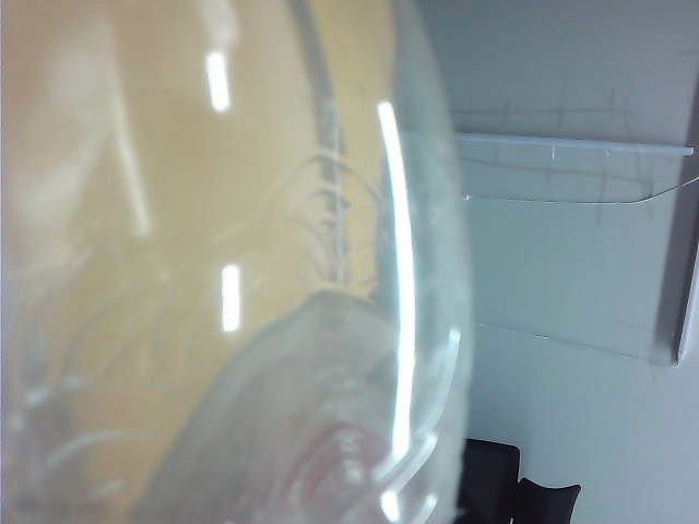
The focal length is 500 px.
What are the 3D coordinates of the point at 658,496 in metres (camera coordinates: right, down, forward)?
(0.953, 0.744, 1.566)

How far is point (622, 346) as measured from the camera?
1567mm

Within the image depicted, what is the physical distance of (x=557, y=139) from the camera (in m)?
1.593

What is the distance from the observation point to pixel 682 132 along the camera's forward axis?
148.7 cm

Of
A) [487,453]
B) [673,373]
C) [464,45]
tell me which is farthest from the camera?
[464,45]

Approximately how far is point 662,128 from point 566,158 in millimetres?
278

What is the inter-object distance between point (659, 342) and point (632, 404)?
0.213 m

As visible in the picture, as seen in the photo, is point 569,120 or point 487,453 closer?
point 487,453

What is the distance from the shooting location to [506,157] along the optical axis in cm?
164.2

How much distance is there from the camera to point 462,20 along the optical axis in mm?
1662

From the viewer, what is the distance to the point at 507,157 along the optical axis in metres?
1.640

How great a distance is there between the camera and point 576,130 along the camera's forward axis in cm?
157.4

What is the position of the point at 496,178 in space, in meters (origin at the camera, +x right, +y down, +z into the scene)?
(0.468, -0.273, 1.654)

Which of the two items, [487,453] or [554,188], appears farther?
[554,188]

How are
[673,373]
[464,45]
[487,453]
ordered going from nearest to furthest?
1. [487,453]
2. [673,373]
3. [464,45]

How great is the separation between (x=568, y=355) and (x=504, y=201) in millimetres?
541

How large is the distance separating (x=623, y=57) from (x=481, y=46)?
1.413ft

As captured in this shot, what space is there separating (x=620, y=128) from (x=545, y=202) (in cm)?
30.7

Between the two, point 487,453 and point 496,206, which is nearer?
point 487,453

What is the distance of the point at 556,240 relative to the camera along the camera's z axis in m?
1.607

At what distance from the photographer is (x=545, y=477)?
1.659 meters

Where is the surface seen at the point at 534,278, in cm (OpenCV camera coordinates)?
(58.6, 6.1, 163.2)

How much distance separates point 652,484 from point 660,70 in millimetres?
1281
